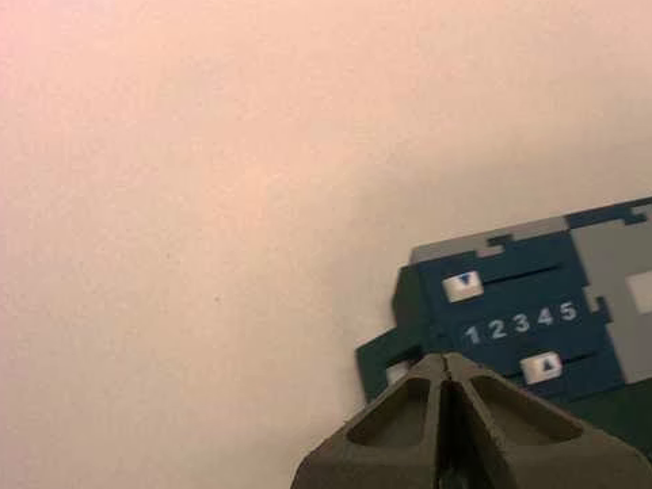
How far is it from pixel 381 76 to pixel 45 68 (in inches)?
10.50

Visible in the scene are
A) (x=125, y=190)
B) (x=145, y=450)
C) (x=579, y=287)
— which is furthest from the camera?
(x=125, y=190)

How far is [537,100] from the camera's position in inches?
19.09

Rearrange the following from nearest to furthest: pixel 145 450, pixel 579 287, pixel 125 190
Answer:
pixel 579 287
pixel 145 450
pixel 125 190

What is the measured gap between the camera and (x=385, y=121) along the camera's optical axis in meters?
0.480

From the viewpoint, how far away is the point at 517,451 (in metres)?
0.081

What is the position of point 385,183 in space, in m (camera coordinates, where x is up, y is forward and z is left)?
(0.047, 0.458, -0.047)

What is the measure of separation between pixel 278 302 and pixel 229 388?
2.64 inches

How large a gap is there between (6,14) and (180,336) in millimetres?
317

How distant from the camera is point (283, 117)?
483 mm

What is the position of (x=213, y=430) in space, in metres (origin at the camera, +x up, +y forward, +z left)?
(-0.122, 0.391, 0.072)

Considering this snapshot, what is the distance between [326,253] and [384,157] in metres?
0.093

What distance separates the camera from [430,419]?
96 millimetres

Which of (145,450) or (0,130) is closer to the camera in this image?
(145,450)

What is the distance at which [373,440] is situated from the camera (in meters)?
0.089

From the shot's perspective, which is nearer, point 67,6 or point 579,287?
point 579,287

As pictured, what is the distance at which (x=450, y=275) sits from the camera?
331 mm

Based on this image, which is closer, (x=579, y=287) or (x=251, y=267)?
(x=579, y=287)

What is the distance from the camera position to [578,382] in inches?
11.98

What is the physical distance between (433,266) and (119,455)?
23.5 cm

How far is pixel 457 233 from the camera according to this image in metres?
0.440

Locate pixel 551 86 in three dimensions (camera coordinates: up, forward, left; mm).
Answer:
(137, 490, -193)

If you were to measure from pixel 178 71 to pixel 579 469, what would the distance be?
0.485 meters
